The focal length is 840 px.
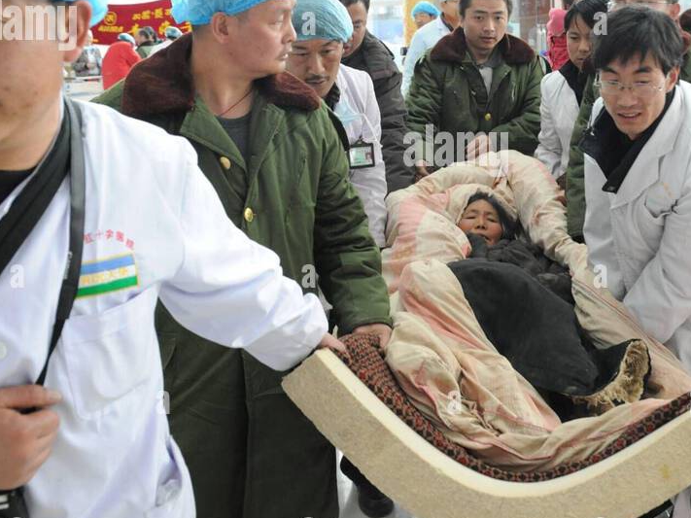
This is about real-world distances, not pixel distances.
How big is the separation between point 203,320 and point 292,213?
21.6 inches

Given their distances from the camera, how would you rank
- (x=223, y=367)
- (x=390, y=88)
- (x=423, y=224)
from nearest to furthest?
(x=223, y=367)
(x=423, y=224)
(x=390, y=88)

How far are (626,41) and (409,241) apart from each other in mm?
1363

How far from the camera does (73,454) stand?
1.07 m

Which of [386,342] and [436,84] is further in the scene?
[436,84]

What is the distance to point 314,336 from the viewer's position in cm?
149

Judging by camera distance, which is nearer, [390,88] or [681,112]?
[681,112]

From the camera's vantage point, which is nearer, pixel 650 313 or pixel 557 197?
pixel 650 313

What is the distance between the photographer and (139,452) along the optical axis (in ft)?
3.77

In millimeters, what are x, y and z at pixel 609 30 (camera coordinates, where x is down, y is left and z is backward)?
(-630, -728, -2227)

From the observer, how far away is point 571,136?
3.33m

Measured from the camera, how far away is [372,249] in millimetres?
1964

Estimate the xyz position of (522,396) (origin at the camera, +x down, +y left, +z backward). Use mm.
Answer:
(383, -495, -2350)

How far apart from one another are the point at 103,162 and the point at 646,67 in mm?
1593

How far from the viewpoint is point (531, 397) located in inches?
93.9

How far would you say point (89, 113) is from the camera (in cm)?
114

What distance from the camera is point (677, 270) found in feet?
7.62

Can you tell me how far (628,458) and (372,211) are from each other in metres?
1.67

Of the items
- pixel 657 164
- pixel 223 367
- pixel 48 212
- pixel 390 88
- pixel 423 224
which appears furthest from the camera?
pixel 390 88

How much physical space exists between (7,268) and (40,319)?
69 mm

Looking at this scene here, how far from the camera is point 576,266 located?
2959 mm

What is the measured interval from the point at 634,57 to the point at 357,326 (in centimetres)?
104

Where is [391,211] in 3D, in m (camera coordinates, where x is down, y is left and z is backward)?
(-0.20, -0.20, -3.59)
